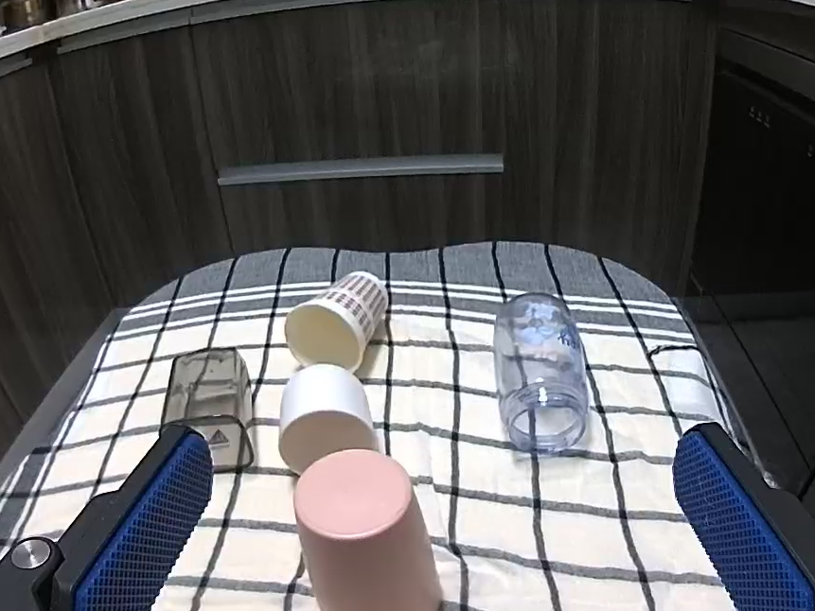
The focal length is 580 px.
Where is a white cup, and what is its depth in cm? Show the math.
Pixel: (326, 408)
Edges: (280, 427), (367, 401)
Apparent span = sqrt((367 - 280)^2 + (427 - 401)^2) = 91 px
Real span ≈ 6.3 cm
Depth = focal length * real span / apparent span = 580 * 6.3 / 91 = 40.2 cm
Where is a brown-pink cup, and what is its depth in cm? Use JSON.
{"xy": [363, 532], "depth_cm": 24.0}
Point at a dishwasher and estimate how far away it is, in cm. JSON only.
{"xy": [814, 177], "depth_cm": 65.5}
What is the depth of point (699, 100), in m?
1.020
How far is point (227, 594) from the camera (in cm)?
30.7
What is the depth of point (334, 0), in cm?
96.0
